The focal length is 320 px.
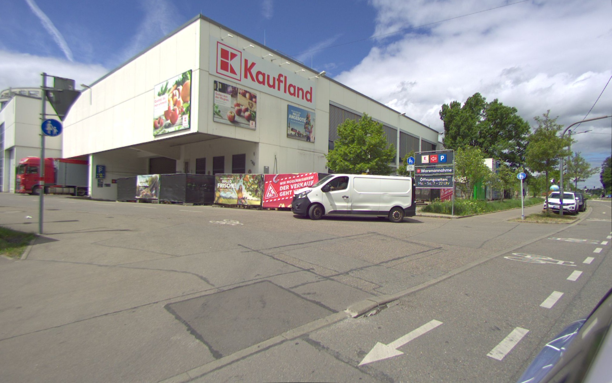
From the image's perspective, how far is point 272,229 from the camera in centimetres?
975

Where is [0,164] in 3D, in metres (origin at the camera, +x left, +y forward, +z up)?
(43.53, 45.70, 3.18)

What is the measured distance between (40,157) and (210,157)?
794 inches

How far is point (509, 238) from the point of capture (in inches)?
393

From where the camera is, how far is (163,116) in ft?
72.5

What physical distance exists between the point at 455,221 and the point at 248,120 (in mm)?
14596

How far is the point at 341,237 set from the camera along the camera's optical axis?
8.89 meters

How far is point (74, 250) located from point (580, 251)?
456 inches

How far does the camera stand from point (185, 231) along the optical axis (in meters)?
8.62

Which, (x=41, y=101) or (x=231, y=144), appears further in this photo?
(x=41, y=101)

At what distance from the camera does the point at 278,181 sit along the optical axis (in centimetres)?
1773

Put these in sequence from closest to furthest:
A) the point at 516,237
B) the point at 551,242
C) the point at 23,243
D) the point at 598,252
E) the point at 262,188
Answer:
the point at 23,243 → the point at 598,252 → the point at 551,242 → the point at 516,237 → the point at 262,188

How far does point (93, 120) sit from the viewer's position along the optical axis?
32.2 metres

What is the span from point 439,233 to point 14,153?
46.7 m

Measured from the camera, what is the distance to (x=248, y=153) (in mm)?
23875

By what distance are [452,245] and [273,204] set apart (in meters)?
10.9

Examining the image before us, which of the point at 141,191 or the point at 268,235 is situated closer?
the point at 268,235

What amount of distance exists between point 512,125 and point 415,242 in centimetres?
5036

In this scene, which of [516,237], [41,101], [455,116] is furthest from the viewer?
[455,116]

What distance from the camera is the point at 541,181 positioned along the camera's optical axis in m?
49.5

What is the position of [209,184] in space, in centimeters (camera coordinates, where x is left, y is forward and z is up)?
(613, 2097, 23)

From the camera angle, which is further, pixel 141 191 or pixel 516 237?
pixel 141 191

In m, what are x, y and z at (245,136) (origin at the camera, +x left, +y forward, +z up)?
(3.93, 22.13, 3.45)
